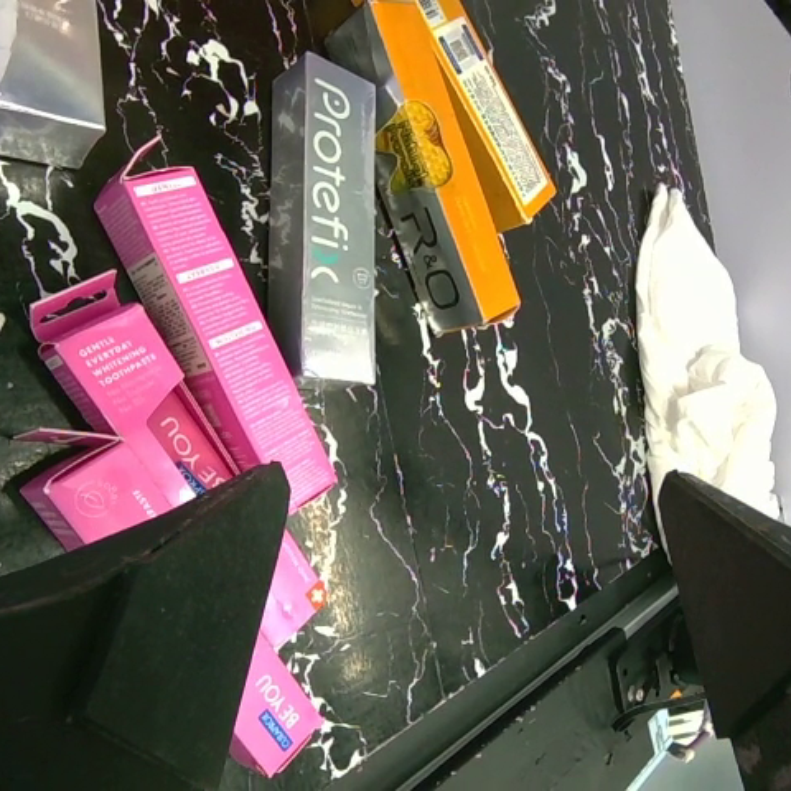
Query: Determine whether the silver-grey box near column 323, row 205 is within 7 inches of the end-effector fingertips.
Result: No.
